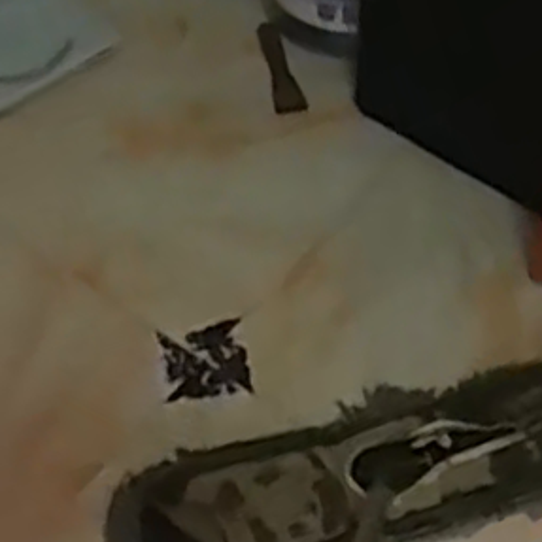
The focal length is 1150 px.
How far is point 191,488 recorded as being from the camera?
126.0 centimetres

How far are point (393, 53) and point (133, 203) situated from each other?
1.381ft

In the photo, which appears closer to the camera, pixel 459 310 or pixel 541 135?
pixel 459 310

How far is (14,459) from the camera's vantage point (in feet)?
4.47

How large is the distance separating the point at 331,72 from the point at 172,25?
0.877 feet

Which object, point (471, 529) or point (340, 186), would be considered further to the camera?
point (340, 186)

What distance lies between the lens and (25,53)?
1672 mm

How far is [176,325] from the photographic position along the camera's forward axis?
4.693 feet

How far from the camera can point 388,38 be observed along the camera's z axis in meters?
1.59

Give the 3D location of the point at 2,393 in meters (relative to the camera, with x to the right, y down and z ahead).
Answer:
(-0.321, 0.147, 1.392)

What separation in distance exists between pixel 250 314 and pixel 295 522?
0.30 meters

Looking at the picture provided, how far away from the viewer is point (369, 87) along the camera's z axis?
64.25 inches

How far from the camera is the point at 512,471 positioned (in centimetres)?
126.6

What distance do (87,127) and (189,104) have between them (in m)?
0.15

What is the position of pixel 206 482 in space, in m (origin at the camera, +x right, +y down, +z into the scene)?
(-0.070, 0.233, 1.267)

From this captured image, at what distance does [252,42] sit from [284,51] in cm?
6.1

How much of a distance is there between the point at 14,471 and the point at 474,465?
53.5 centimetres

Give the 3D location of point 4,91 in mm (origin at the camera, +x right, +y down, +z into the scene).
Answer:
(-376, -254, 1636)

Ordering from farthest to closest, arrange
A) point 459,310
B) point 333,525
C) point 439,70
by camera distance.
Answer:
point 439,70
point 459,310
point 333,525

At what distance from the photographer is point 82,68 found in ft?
5.53

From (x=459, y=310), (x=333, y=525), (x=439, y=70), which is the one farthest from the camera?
(x=439, y=70)

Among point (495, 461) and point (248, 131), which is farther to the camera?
point (248, 131)

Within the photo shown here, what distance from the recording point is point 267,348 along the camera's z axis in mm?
1411
